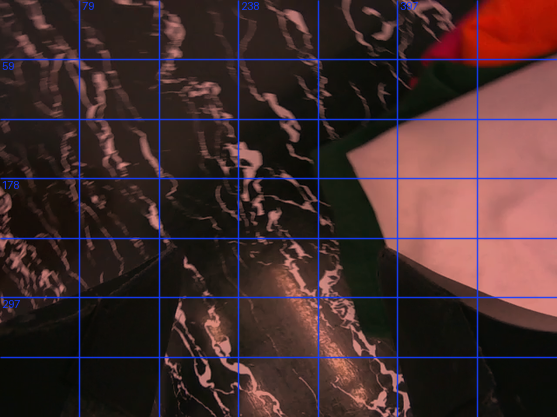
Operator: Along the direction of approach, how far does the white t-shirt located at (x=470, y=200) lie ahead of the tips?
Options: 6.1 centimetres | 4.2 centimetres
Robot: 6.1 centimetres
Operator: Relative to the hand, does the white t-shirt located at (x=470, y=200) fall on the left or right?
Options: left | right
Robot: right
